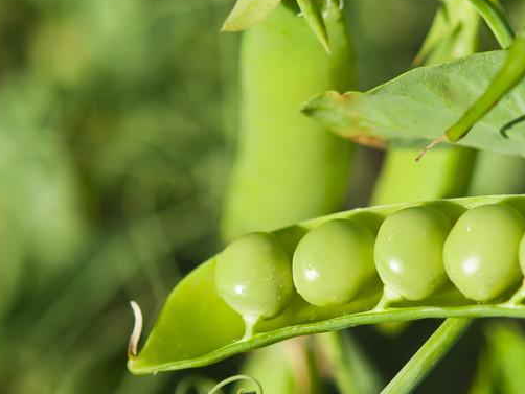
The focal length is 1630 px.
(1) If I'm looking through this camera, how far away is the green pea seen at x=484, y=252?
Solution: approximately 19 centimetres
